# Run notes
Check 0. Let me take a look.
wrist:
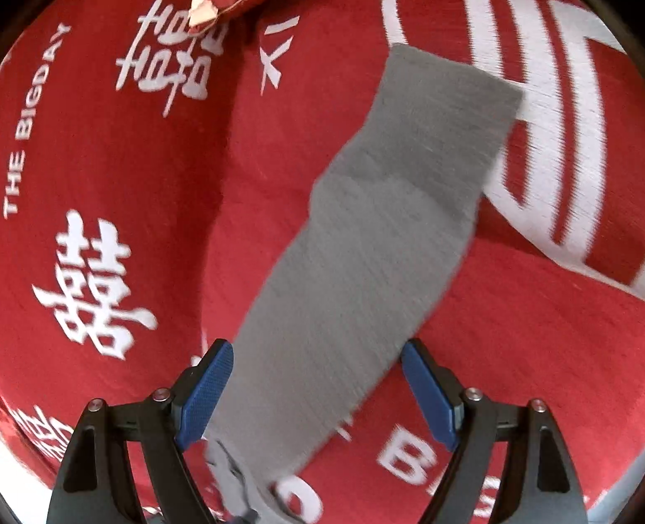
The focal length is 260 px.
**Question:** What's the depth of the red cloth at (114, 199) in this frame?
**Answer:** 224 millimetres

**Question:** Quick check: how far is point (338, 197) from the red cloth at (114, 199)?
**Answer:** 264 millimetres

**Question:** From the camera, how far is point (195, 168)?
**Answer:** 274 millimetres

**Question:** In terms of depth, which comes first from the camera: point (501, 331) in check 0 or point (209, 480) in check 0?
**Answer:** point (501, 331) in check 0

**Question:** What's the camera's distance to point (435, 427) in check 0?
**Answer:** 69 millimetres

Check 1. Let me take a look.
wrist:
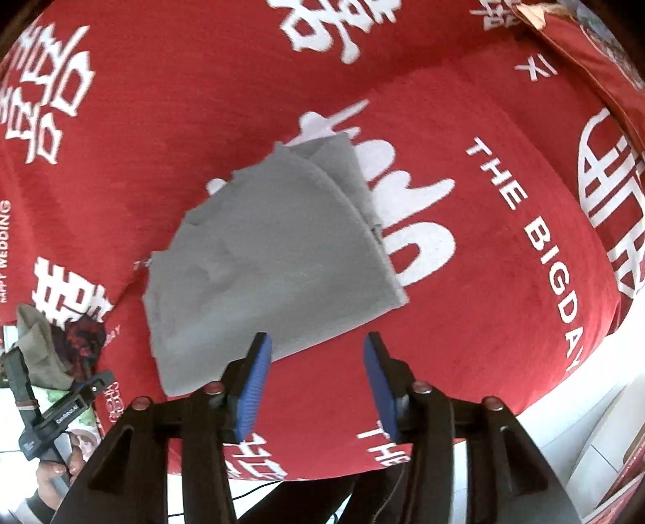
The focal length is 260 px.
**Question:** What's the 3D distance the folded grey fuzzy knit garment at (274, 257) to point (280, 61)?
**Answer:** 259 millimetres

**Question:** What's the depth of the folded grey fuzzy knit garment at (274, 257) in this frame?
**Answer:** 301 millimetres

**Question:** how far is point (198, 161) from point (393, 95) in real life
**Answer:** 310 millimetres

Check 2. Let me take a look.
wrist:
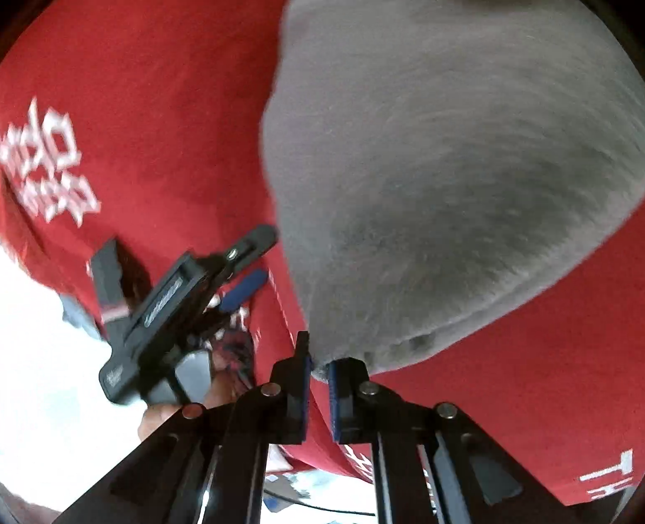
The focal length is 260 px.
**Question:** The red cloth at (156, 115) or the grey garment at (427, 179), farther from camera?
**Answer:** the red cloth

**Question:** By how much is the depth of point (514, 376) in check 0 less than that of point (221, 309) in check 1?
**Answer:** 232 millimetres

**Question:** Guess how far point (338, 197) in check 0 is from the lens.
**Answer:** 159 millimetres

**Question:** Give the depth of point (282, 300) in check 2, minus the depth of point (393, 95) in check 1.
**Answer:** 137 millimetres

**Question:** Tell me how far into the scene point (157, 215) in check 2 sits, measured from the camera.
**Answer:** 354 millimetres

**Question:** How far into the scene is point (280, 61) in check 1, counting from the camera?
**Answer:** 253 millimetres

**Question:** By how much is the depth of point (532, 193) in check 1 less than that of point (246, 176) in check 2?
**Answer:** 129 millimetres

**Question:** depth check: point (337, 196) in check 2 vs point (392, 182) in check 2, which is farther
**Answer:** point (337, 196) in check 2

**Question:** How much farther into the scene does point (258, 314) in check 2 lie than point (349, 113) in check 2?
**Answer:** 468 millimetres

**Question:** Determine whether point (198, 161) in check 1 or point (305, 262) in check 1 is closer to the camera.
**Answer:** point (305, 262) in check 1

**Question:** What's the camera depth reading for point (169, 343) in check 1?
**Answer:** 354 millimetres

